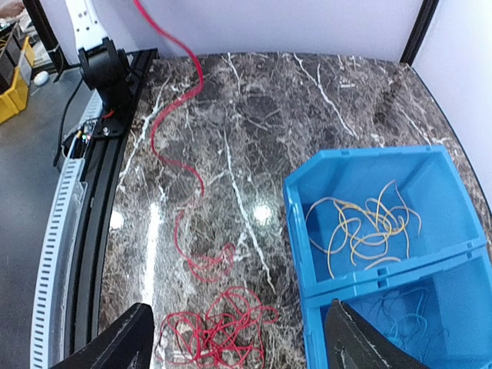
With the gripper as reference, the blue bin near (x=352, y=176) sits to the right.
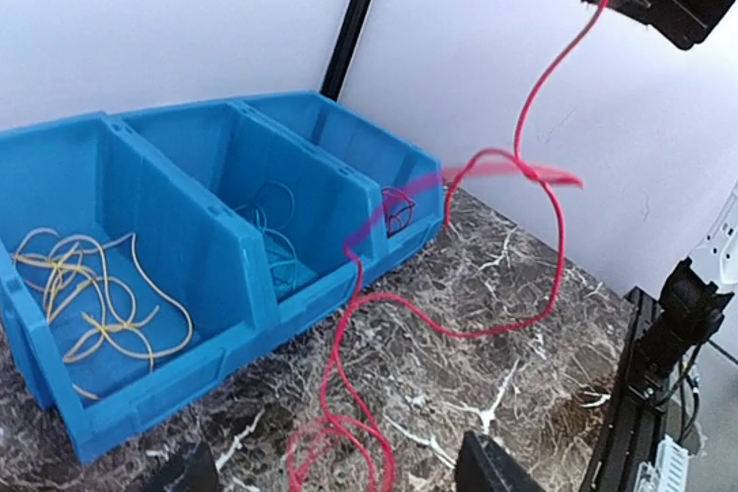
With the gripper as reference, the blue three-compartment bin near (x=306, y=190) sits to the left.
